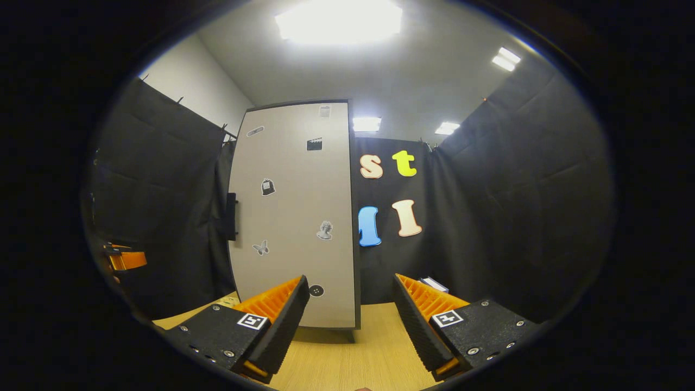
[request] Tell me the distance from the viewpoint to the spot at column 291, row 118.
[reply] about 48.5 cm
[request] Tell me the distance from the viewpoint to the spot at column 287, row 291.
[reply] about 11.1 cm
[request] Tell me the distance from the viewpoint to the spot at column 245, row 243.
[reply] about 42.4 cm
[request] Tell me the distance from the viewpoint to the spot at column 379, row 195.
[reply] about 143.9 cm
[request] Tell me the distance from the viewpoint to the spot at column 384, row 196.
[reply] about 142.0 cm
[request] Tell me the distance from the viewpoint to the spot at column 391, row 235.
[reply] about 125.7 cm
